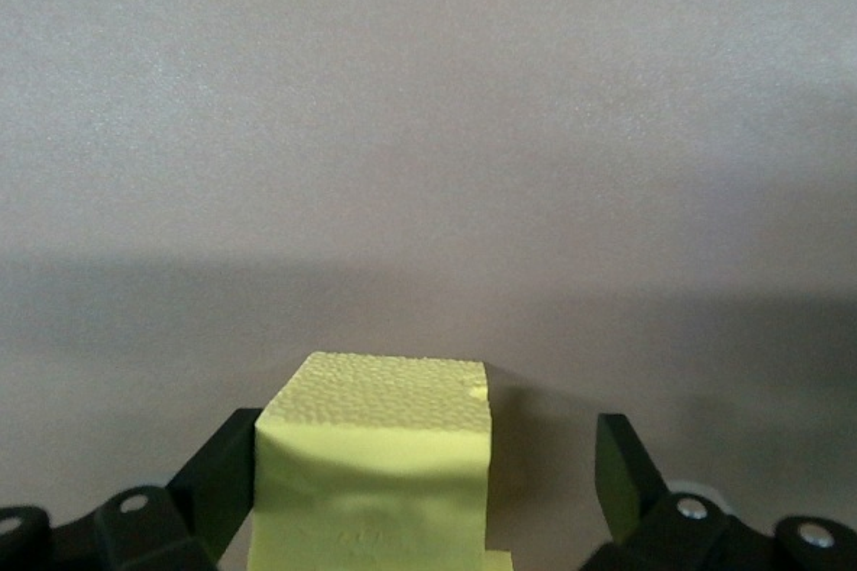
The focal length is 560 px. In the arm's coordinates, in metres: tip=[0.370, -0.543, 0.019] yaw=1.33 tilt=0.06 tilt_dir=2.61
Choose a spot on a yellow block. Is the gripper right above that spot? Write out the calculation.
Yellow block: pixel (380, 463)
Where the gripper would land: (432, 441)
Error right in the image ≈ -0.010 m
Error up in the image ≈ 0.008 m (measured parallel to the ground, though from here the point appears below the landing spot)
Image right, in the arm's axes = (cos(yaw), sin(yaw)) = (cos(1.33), sin(1.33)) = (0.238, 0.971)
Image up, in the arm's axes = (-sin(yaw), cos(yaw)) = (-0.971, 0.238)
Move = error right × image right + error up × image up = -0.010 × (0.238, 0.971) + 0.008 × (-0.971, 0.238) = (-0.010, -0.008) m
New position = tip + move = (0.370, -0.543) + (-0.010, -0.008) = (0.360, -0.551) m
Length of the move = √((-0.010)² + (-0.008)²) = 0.013 m
Lined up (within 0.02 m)? 0.013 < 0.02, so yes
